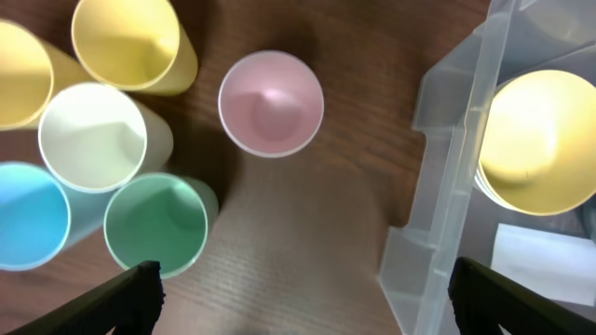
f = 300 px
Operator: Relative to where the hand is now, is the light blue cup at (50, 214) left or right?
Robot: Left.
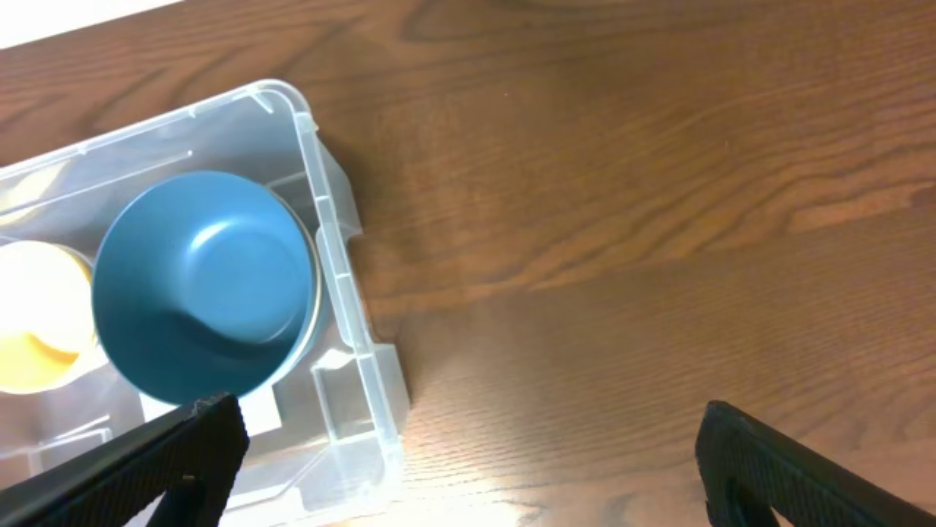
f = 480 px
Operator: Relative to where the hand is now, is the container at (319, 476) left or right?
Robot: Left.
